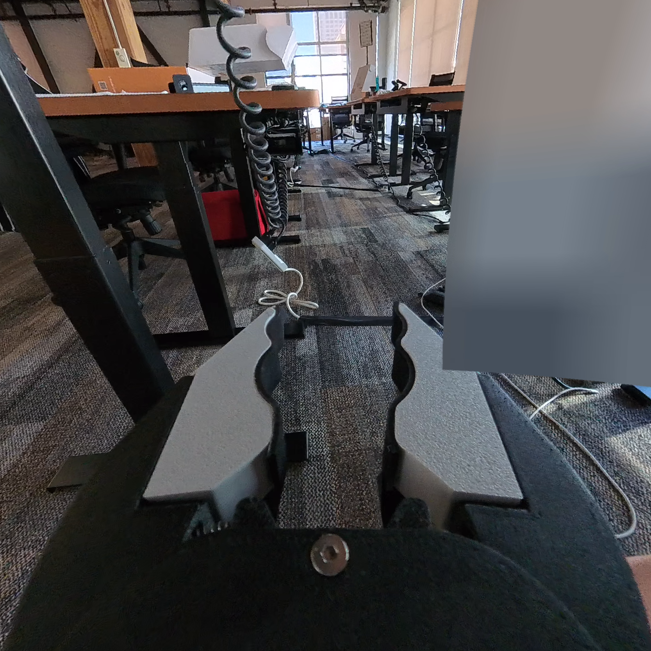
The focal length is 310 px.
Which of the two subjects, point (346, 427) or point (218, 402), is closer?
point (218, 402)

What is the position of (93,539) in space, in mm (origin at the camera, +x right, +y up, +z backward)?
(-41, -38, -57)

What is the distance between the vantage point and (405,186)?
10.650 ft

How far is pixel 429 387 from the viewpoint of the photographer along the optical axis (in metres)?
0.086

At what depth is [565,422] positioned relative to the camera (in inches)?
29.36

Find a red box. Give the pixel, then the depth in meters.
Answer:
(228,217), 1.923 meters

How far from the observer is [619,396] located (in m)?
0.797

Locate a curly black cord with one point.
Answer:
(260, 156)

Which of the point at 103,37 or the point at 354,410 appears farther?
the point at 103,37

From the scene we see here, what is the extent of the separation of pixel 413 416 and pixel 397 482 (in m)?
0.016

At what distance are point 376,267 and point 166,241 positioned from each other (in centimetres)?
110.0

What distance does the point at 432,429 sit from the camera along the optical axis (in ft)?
0.242

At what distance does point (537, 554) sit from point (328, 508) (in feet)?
2.180

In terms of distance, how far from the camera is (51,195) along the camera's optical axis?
1.321 ft

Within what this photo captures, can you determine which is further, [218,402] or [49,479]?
[49,479]

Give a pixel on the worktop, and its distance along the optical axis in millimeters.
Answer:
[175, 101], 698 millimeters

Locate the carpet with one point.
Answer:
[341, 245]

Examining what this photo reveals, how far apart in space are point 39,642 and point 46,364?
1395mm

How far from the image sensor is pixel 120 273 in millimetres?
498

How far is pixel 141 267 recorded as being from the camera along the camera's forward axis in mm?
1594

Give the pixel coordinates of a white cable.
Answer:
(285,298)

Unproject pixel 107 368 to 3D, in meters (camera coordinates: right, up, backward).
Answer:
(-0.361, -0.073, -0.540)
